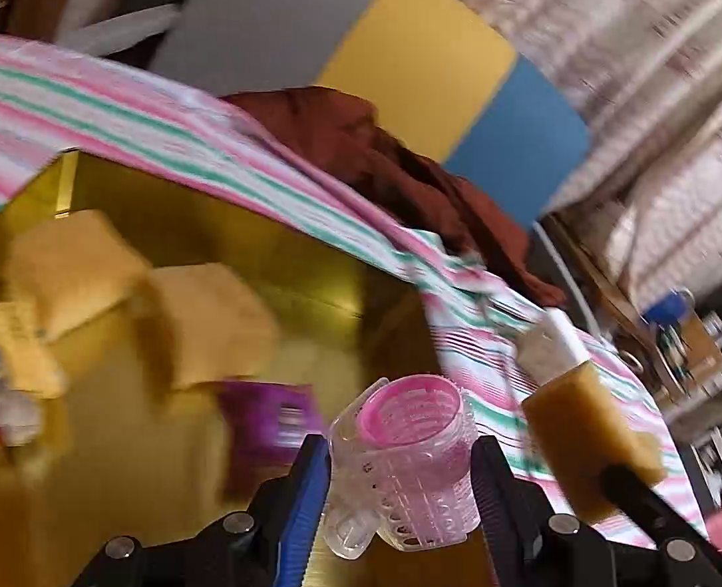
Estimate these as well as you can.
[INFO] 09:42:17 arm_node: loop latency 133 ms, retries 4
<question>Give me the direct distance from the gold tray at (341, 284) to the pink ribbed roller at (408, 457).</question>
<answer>0.193 m</answer>
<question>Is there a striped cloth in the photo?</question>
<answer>Yes, there is</answer>
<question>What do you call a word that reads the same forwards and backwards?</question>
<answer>A palindrome</answer>
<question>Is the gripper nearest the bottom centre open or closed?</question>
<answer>It is partly open, with its fingers on either side of a plastic roller.</answer>
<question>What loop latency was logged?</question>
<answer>133 ms</answer>
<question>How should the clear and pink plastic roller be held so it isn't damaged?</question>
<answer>Gently, without squeezing hard</answer>
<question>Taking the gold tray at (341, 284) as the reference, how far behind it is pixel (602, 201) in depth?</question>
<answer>0.980 m</answer>
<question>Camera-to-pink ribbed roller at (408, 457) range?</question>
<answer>0.113 m</answer>
